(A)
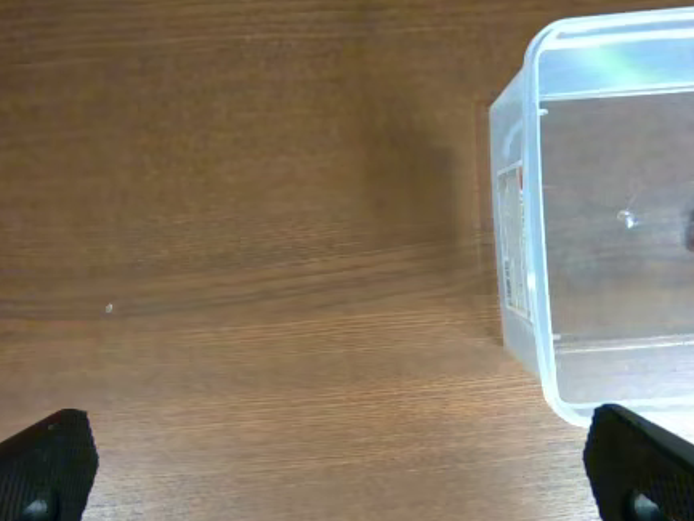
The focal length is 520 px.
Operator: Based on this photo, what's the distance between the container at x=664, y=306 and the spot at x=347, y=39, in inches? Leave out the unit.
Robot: 10.4
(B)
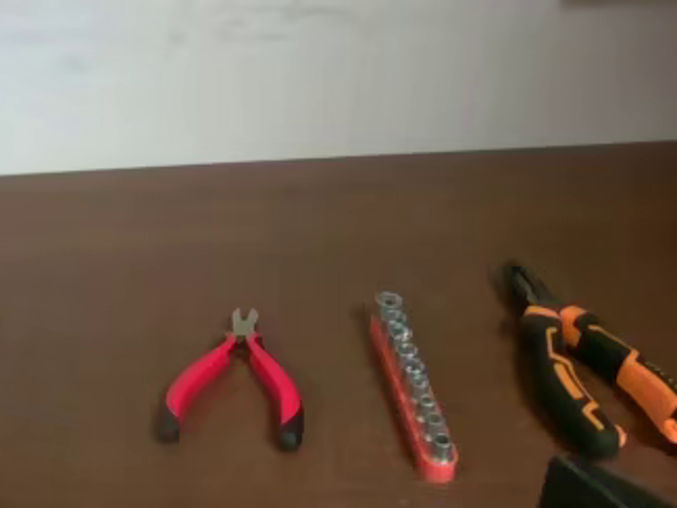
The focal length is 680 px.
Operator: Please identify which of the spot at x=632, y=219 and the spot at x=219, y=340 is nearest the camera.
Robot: spot at x=219, y=340
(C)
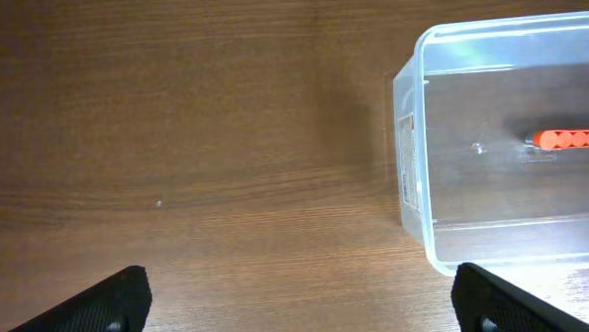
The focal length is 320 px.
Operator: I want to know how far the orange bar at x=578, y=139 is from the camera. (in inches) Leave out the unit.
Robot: 11.7
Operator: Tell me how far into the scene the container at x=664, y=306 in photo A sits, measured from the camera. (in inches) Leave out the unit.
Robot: 13.1
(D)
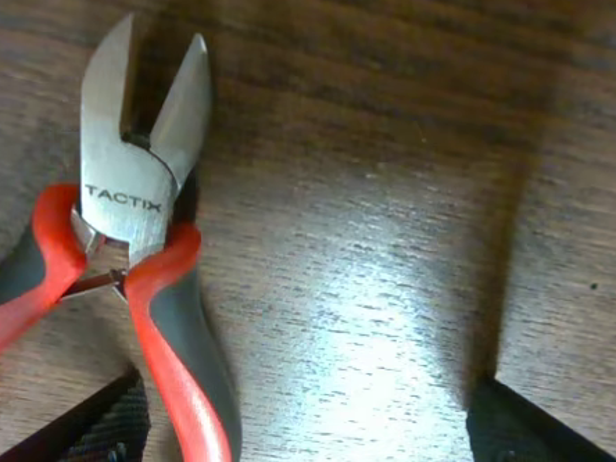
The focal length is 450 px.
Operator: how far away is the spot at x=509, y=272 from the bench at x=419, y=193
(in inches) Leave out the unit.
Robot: 0.9
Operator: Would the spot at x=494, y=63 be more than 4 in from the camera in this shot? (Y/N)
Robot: N
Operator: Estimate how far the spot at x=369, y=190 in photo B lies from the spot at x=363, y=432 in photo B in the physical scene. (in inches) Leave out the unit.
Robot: 10.9
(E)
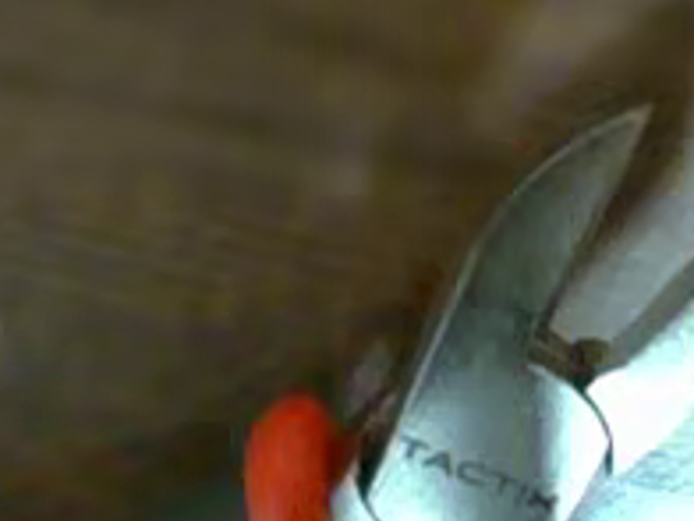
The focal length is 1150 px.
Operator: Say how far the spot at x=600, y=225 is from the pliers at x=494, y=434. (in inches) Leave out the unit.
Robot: 0.6
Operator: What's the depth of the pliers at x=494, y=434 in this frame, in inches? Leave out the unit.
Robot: 2.9
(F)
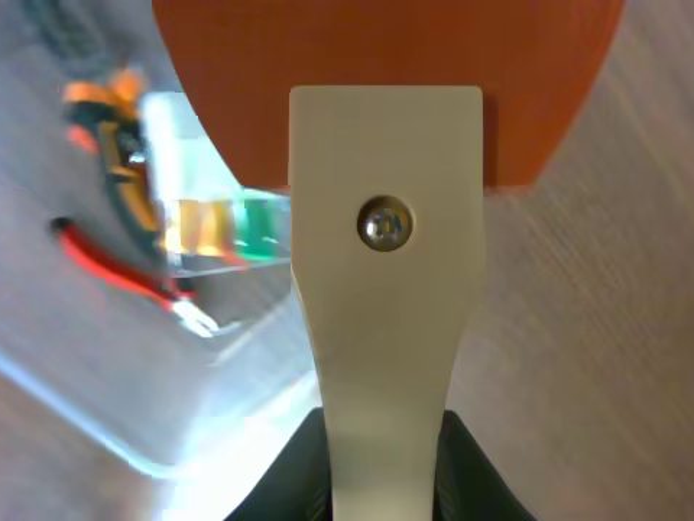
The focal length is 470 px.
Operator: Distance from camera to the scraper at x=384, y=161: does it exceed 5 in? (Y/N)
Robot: N
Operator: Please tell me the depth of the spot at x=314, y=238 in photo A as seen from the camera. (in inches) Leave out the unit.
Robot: 12.9
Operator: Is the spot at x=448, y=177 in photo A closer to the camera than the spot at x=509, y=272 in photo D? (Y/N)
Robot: N
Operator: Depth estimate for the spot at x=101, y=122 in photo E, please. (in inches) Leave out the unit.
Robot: 2.9
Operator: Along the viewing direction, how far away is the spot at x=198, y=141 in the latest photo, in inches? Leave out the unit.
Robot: 9.0
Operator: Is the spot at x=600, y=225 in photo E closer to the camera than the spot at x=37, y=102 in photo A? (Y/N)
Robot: Y
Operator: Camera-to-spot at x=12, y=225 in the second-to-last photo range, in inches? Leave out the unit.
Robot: 3.1
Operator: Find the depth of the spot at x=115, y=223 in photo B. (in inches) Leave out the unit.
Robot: 19.9
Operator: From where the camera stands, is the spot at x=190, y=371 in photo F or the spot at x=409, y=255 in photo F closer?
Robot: spot at x=409, y=255 in photo F
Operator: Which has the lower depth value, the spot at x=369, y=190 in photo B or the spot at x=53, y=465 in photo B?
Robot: spot at x=53, y=465 in photo B
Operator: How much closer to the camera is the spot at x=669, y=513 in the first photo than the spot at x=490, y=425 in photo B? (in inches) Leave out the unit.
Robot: 11.0
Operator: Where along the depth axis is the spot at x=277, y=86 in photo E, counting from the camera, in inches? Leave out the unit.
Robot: 2.9
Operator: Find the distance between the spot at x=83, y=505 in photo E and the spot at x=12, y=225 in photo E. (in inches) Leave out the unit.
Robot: 0.9
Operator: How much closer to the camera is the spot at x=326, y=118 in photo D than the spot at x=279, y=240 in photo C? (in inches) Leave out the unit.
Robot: 10.5
